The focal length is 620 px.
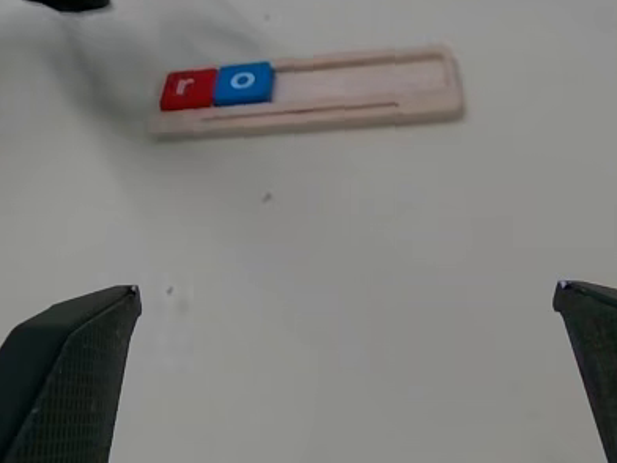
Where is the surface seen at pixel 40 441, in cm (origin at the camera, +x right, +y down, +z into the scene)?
(-2.8, 2.2, 6.2)

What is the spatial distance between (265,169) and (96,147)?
0.103 m

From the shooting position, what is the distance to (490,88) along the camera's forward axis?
33.9cm

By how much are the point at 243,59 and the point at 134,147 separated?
0.091 m

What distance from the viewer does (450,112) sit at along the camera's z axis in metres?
0.325

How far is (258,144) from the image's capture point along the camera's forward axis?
1.092ft

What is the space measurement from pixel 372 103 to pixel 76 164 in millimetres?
166

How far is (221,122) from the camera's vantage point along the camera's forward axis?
339 millimetres

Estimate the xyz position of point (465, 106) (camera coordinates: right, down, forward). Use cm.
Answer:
(8.3, -6.6, 33.2)

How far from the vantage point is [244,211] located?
30.1 cm

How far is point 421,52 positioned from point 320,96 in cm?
6.5

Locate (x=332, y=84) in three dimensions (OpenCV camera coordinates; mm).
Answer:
(14, -84, 357)

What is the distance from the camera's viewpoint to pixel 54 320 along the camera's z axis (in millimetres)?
75

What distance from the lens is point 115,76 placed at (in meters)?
0.387

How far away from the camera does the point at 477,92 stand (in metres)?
0.338

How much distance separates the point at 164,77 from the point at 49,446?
344mm

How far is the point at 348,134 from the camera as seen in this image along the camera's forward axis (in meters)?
0.330

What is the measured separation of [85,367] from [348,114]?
0.273 m
